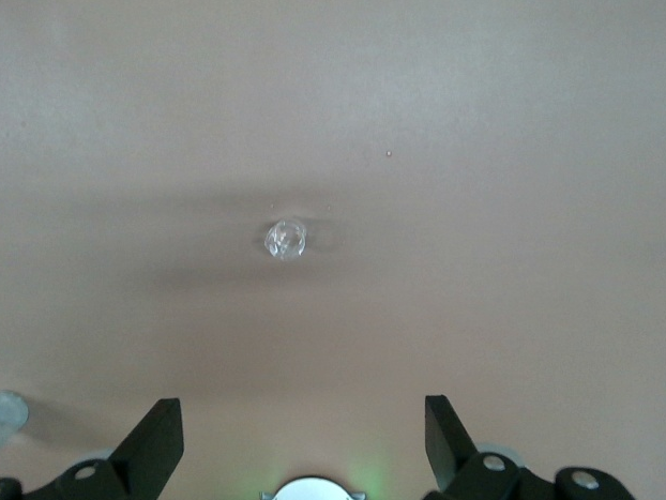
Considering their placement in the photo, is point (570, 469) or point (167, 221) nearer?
point (570, 469)

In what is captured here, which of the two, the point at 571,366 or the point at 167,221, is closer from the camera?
the point at 167,221

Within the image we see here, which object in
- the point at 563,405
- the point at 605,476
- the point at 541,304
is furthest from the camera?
the point at 563,405

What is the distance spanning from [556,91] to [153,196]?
57.3cm

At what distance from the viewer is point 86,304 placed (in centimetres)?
63.9

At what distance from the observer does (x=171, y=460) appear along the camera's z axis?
0.140 metres

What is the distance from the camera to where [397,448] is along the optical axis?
2.320ft

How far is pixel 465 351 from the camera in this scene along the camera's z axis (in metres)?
0.656

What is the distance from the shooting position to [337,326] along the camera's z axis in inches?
25.39

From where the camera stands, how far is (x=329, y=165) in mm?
578

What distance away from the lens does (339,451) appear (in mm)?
709

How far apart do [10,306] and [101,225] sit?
21.1 cm

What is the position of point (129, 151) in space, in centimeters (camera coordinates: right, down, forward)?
(-28.5, -13.8, 57.5)

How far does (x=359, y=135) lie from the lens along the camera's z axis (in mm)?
568

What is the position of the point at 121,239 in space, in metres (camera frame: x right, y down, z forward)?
(-0.313, -0.016, 0.609)

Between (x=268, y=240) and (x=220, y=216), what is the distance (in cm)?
7.7

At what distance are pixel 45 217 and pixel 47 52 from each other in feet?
0.741
